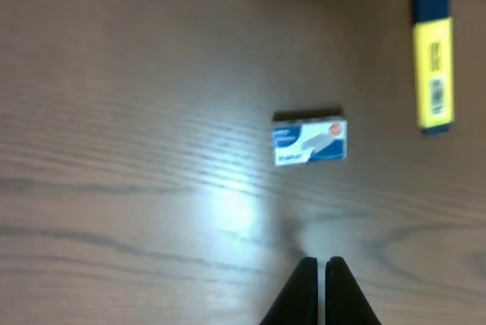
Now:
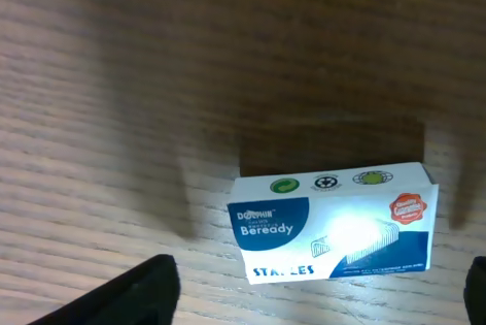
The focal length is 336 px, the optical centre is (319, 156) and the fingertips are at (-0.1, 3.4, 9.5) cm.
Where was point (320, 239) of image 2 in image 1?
[304, 142]
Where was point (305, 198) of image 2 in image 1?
[300, 125]
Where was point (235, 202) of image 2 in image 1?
[274, 128]
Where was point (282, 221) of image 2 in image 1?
[292, 134]
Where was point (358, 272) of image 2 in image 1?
[318, 158]
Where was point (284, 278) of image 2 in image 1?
[290, 160]
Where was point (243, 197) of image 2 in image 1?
[277, 126]
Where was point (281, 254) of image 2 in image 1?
[290, 149]
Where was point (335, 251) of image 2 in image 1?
[310, 147]
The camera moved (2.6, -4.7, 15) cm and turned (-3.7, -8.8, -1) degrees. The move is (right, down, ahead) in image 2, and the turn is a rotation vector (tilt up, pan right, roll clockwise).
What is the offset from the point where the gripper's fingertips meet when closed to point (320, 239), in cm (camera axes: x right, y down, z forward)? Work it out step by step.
In image 1: (304, 142)
Lens distortion: small
Corrected for the turn = (304, 142) rotated by (3.7, 8.8, 1) degrees = (356, 120)
Parallax in y = 120 - 239 = -119 px
Pixels from centre = 120 - 156 = -36 px
Depth = (focal length × move down - pixels from centre × move ahead) / parallax = (336 × (-4.7) - (-36) × 15) / (-119) = (-1579.2 - (-540)) / (-119) = -1039.2 / (-119) = 8.7 cm
Right of the camera = (x - centre x) × depth / focal length = (320 - 319) × 8.7 / 336 = 0.0 cm
Down from the camera = (y - centre y) × depth / focal length = (239 - 156) × 8.7 / 336 = 2.1 cm
Offset = (right, down, depth) - fingertips = (0.0, 2.1, 8.7) - (-0.1, 3.4, 9.5) = (0.1, -1.3, -0.8) cm
Between the fingers? maybe
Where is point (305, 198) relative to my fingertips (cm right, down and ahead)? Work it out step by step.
In image 1: (300, 125)
Lens distortion: small
Corrected for the turn = (300, 125) rotated by (3.7, 8.8, 1) degrees = (353, 103)
Parallax in y = 103 - 198 = -95 px
Pixels from centre = 103 - 156 = -53 px
Depth = (focal length × move down - pixels from centre × move ahead) / parallax = (336 × (-4.7) - (-53) × 15) / (-95) = (-1579.2 - (-795)) / (-95) = -784.2 / (-95) = 8.3 cm
Right of the camera = (x - centre x) × depth / focal length = (305 - 319) × 8.3 / 336 = -0.3 cm
Down from the camera = (y - centre y) × depth / focal length = (198 - 156) × 8.3 / 336 = 1.0 cm
Offset = (right, down, depth) - fingertips = (-0.3, 1.0, 8.3) - (-0.1, 3.4, 9.5) = (-0.2, -2.4, -1.2) cm
Between the fingers? no
